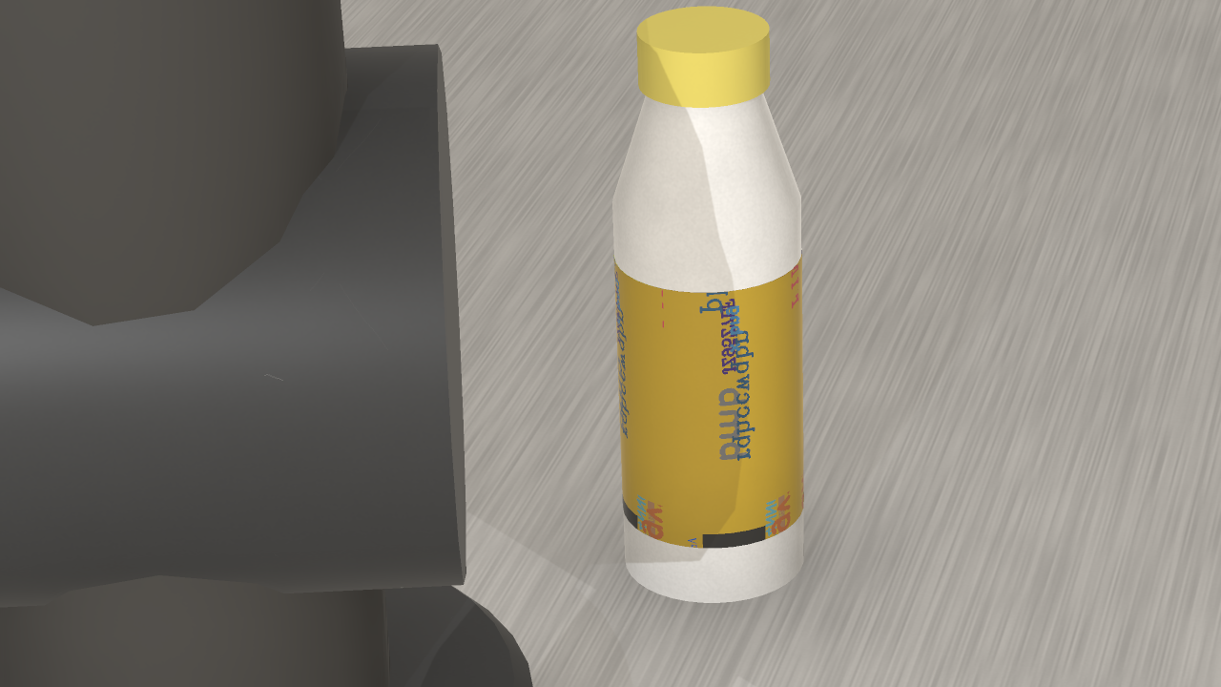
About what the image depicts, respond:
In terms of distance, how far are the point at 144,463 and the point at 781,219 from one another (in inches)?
7.77

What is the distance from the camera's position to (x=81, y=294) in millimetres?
597

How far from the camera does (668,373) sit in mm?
763

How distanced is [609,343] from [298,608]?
0.28 meters

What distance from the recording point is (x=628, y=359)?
772 millimetres

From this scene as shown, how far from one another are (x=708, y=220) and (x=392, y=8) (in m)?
0.44

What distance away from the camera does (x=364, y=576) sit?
0.64 meters

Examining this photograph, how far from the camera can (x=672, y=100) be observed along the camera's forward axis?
2.428ft

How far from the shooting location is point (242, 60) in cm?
57.7

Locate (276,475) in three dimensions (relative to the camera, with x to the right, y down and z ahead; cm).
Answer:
(-6.2, 2.4, 61.1)

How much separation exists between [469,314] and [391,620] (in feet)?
0.75

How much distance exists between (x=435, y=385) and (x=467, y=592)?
0.649ft

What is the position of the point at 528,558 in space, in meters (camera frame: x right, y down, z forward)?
(-0.020, 0.053, 0.809)

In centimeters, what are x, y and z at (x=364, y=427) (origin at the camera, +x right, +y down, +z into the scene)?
(-4.5, 1.5, 60.6)

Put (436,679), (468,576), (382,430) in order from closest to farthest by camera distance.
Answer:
(382,430) → (436,679) → (468,576)

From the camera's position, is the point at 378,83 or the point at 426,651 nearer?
the point at 378,83

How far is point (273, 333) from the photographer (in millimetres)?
602

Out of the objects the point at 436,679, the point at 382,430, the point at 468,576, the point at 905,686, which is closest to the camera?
the point at 382,430

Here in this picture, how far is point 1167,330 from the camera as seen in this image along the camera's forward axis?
91.1 centimetres

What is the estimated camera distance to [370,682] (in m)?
0.68

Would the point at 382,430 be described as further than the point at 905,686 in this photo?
No

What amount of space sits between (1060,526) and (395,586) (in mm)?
230

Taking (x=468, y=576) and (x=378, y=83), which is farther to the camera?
(x=468, y=576)
